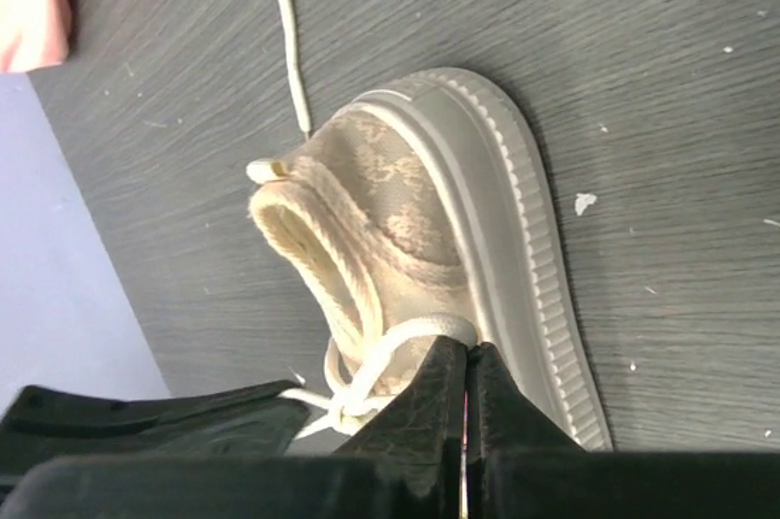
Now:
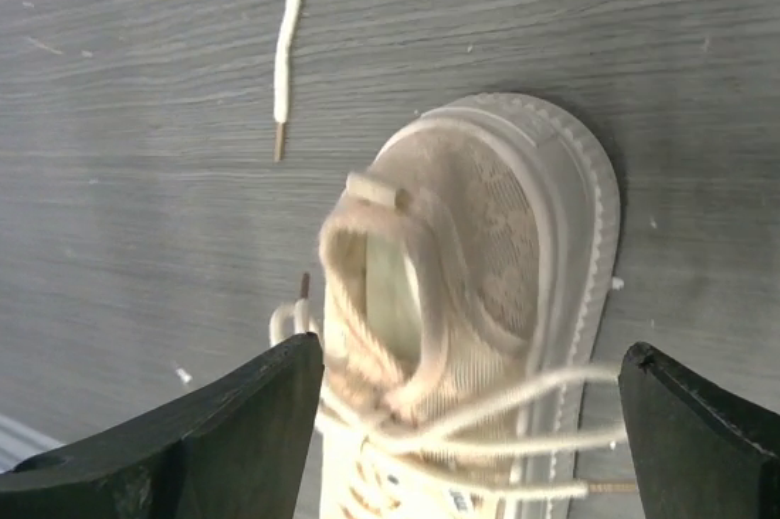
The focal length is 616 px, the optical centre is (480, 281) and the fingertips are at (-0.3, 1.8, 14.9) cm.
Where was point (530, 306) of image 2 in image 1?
[440, 233]
